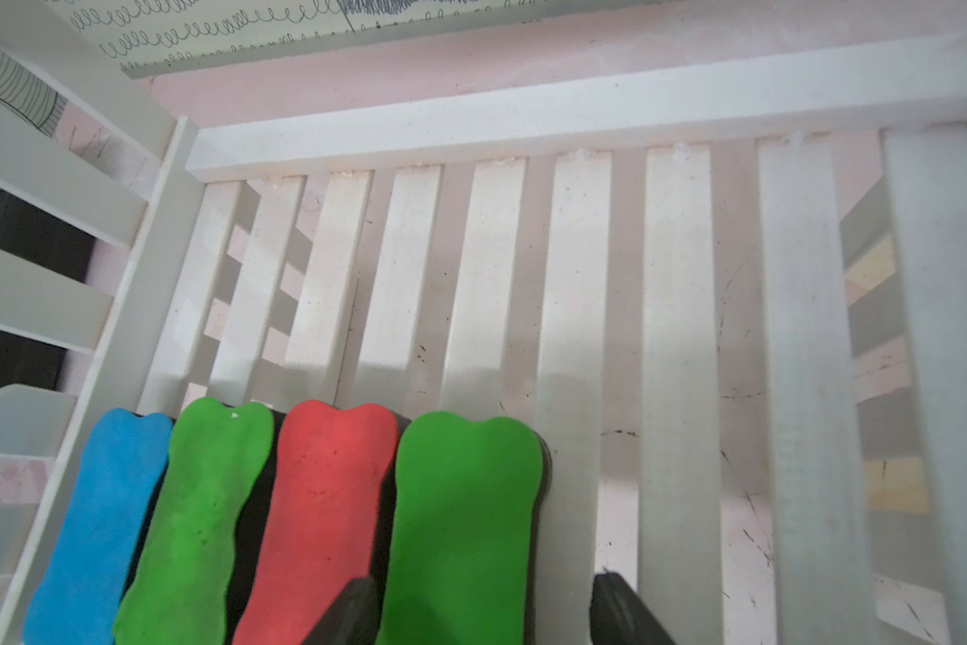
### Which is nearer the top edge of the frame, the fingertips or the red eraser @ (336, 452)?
The red eraser @ (336, 452) is closer to the top edge than the fingertips.

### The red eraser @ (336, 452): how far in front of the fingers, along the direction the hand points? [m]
Approx. 0.031 meters.

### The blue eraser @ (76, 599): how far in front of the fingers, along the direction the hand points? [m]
Approx. 0.019 meters.

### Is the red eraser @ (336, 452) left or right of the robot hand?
Left for the red eraser @ (336, 452).

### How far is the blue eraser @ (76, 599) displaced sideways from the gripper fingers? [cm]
About 12.2 centimeters left, I think.

